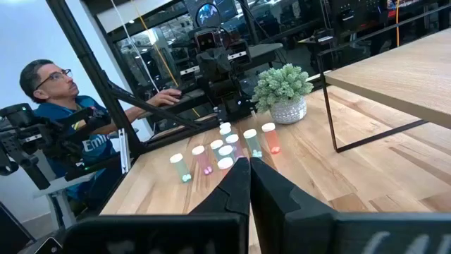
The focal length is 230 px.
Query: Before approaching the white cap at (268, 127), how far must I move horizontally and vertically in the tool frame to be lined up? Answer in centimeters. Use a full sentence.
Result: The in-plane displacement from the gripper axis to the white cap at (268, 127) amounts to 6.7 centimeters right and 10.8 centimeters down.
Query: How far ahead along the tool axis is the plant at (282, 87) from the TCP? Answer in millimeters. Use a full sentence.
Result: Ignoring sideways offset, the plant at (282, 87) is ahead of the fingertips along the gripper's axis by 430 millimeters.
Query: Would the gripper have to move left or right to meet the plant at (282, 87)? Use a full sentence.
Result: The side of the gripper that the plant at (282, 87) is on is the right.
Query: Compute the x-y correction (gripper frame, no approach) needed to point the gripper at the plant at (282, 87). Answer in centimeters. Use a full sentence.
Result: The sideways and vertical offset from the gripper's axis to the plant at (282, 87) is 11.0 centimeters right and 4.5 centimeters down.
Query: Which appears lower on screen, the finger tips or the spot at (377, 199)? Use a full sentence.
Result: In the photo, the spot at (377, 199) appears lower than the finger tips.
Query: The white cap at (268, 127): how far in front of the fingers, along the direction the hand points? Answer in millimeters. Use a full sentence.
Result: The gripper's remaining advance to be level with the white cap at (268, 127) is 340 millimeters.
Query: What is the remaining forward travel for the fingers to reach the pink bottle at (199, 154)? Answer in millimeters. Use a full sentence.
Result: The approach-axis offset between the TCP and the pink bottle at (199, 154) is 334 millimeters.
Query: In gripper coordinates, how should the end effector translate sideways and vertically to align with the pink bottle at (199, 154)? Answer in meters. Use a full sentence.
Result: The alignment correction needed for the pink bottle at (199, 154) in the end effector's frame is 0.075 meters left and 0.166 meters down.
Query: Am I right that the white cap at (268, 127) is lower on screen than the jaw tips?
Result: No.
